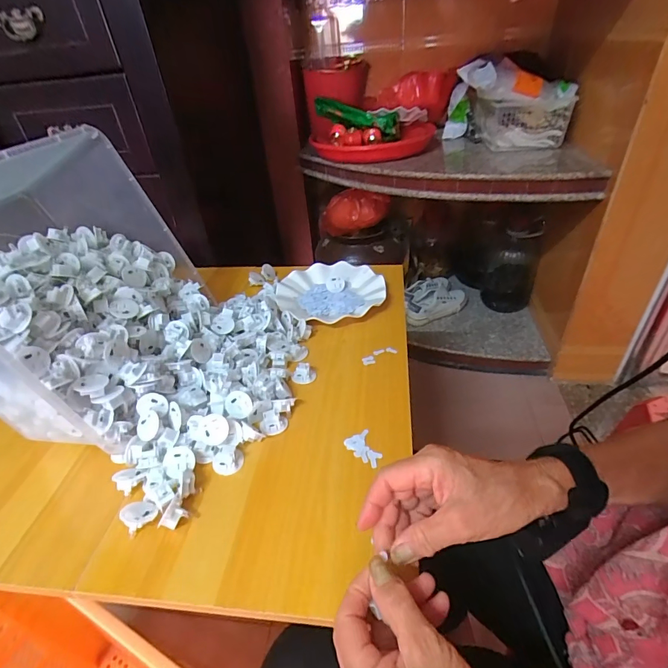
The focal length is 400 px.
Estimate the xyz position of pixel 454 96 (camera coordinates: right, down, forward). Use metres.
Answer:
(0.341, -0.674, 1.123)

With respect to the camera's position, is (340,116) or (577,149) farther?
(340,116)

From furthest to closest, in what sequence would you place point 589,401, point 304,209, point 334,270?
point 304,209 → point 589,401 → point 334,270

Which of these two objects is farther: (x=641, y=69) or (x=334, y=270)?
(x=641, y=69)

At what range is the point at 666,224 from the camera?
0.87 meters

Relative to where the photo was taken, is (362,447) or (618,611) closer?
(618,611)

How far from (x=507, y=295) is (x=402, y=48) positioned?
0.88 metres

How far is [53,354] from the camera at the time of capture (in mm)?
429

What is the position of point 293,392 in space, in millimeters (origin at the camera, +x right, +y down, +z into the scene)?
(-52, 75, 511)

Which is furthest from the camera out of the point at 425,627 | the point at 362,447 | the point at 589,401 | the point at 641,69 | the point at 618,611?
the point at 589,401

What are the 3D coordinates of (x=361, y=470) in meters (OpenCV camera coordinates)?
(0.029, 0.144, 0.418)

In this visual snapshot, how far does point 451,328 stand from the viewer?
51.79 inches

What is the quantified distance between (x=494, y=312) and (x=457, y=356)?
0.27 metres

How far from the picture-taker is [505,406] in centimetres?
116.7

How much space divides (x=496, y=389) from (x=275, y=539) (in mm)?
1004

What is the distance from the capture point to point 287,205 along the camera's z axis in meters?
1.48

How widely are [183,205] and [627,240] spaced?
1.34 meters

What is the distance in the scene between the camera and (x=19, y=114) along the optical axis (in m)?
0.77

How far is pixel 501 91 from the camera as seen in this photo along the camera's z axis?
0.93 meters

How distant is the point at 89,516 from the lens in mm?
407

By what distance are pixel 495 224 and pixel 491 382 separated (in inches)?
20.59

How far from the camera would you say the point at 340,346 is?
0.59m

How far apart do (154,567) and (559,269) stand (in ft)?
4.15
